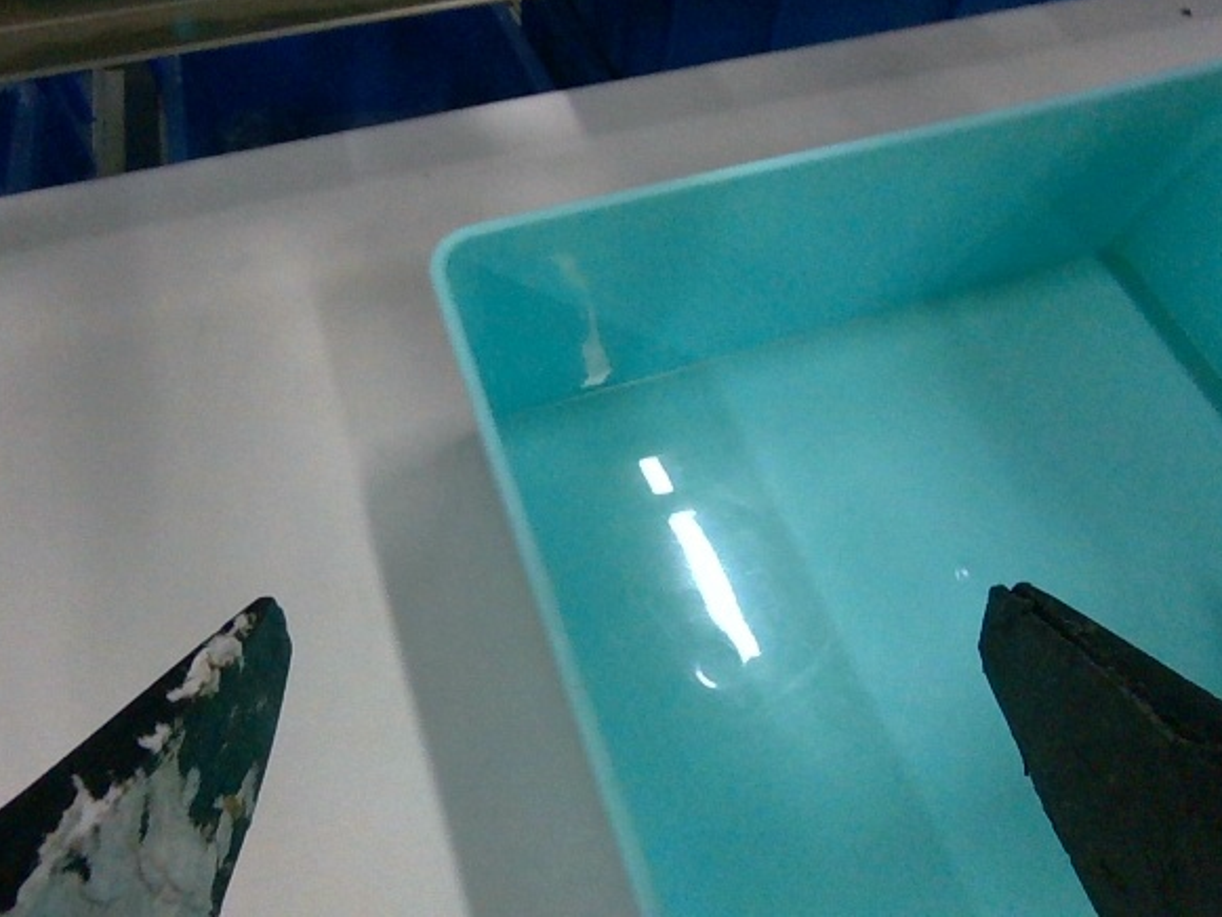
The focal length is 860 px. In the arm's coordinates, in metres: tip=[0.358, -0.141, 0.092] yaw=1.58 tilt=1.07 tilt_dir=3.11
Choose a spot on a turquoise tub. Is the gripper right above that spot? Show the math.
Turquoise tub: pixel (806, 602)
Spot straight below the gripper: (556, 812)
Error right in the image ≈ 0.087 m
Error up in the image ≈ 0.064 m
Image right, in the arm's axes = (cos(yaw), sin(yaw)) = (cos(1.58), sin(1.58)) = (-0.009, 1.000)
Image up, in the arm's axes = (-sin(yaw), cos(yaw)) = (-1.000, -0.009)
Move = error right × image right + error up × image up = 0.087 × (-0.009, 1.000) + 0.064 × (-1.000, -0.009) = (-0.065, 0.086) m
New position = tip + move = (0.358, -0.141) + (-0.065, 0.086) = (0.293, -0.055) m
Length of the move = √((-0.065)² + 0.086²) = 0.108 m
Lined up (within 0.02 m)? 0.108 ≥ 0.02, so no
